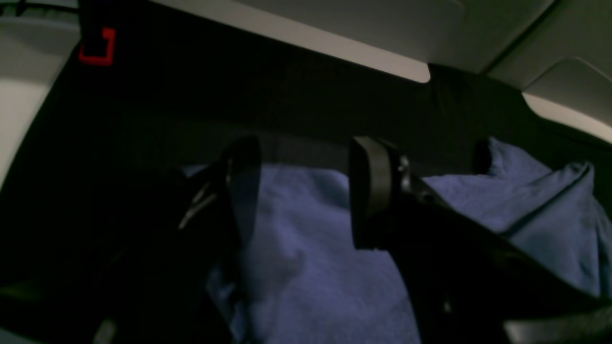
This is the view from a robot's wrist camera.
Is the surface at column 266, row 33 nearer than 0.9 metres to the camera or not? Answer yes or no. Yes.
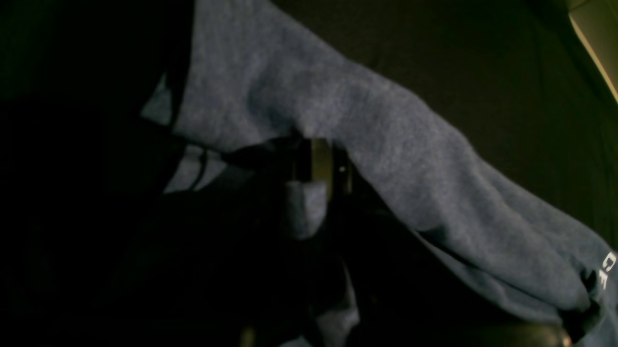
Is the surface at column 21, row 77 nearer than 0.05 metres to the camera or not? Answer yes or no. No.
